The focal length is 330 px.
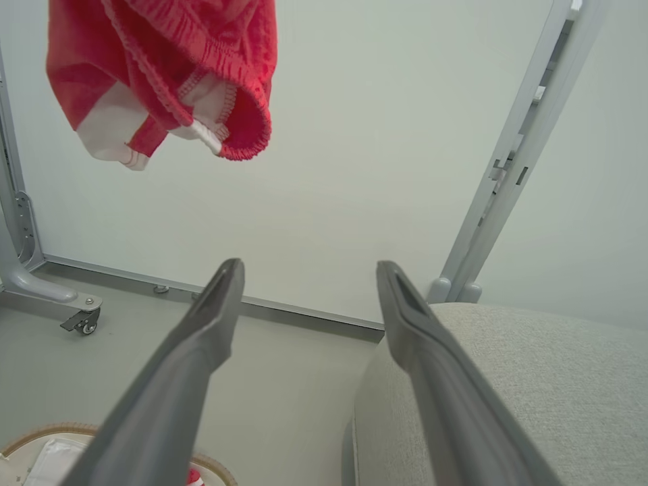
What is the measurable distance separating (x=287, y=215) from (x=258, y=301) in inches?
9.40

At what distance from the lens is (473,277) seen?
2.438ft

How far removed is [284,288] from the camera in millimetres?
778

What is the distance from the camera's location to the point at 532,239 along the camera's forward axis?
0.70 m

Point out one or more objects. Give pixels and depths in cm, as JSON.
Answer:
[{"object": "small caster", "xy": [84, 326], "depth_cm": 65.7}]

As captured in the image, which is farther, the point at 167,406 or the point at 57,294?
the point at 57,294

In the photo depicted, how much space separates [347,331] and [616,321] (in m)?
0.61

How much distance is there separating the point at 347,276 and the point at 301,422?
311mm

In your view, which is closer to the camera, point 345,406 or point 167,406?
point 167,406

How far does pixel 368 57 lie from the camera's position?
0.57 metres

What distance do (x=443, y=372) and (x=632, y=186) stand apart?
81.2 centimetres

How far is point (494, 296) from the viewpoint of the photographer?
76.6 centimetres

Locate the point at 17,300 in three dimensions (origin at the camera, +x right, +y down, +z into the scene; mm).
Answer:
(-731, 139, 714)

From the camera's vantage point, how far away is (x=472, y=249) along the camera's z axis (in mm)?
719

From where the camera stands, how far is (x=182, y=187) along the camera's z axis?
2.211ft

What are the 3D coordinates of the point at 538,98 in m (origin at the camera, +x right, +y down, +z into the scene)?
(0.376, -0.254, 0.595)

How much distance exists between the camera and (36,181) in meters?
0.67

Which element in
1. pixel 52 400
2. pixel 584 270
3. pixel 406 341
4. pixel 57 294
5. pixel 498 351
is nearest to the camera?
pixel 406 341
